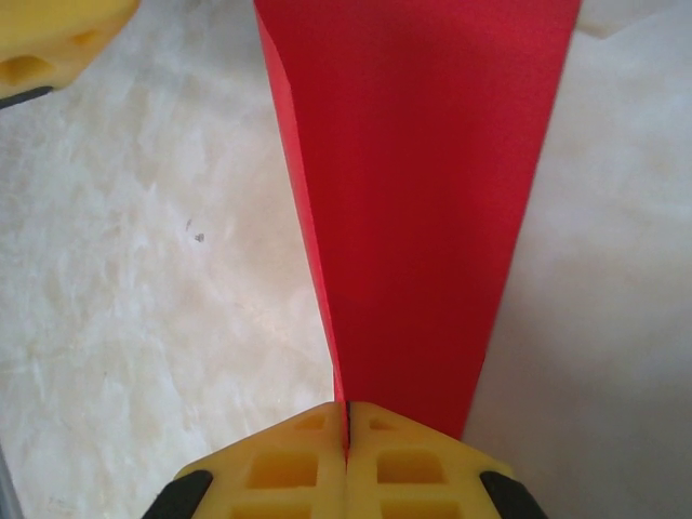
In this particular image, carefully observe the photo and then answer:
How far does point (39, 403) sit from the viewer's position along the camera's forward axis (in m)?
0.22

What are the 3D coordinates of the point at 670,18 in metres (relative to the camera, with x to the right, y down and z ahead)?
(0.062, -0.047, 0.081)

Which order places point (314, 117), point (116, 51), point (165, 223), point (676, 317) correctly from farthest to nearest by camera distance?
1. point (116, 51)
2. point (165, 223)
3. point (314, 117)
4. point (676, 317)

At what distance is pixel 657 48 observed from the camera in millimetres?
81

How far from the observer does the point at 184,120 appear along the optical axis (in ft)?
0.58

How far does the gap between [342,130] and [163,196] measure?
99mm

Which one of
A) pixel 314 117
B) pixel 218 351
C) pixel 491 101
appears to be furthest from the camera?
pixel 218 351

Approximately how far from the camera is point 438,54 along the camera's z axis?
0.10 meters

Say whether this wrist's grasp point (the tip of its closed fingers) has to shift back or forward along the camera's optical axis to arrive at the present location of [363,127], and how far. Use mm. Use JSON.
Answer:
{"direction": "forward", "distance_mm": 18}

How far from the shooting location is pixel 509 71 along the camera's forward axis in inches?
3.76

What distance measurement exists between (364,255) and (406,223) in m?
0.01

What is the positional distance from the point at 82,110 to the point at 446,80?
23.0cm

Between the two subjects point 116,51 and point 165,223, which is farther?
point 116,51

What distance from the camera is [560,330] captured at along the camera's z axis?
0.09m

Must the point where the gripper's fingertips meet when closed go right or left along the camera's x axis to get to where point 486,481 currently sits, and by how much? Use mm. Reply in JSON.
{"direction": "right", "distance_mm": 19}

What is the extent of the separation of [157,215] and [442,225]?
130 mm

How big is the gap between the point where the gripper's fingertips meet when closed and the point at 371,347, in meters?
0.02

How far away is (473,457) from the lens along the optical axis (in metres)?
0.07

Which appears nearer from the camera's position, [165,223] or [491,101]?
[491,101]

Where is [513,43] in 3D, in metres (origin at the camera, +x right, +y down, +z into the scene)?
(0.038, -0.050, 0.096)

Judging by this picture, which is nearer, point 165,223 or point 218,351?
point 218,351

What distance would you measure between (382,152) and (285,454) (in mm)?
74

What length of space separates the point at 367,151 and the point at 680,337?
7.7 cm

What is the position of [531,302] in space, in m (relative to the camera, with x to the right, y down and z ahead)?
(0.039, 0.008, 0.088)

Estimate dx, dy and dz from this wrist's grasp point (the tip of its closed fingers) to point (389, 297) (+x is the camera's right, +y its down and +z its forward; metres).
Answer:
(0.010, -0.027, 0.010)

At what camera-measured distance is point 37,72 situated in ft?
0.26

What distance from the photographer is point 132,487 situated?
0.16m
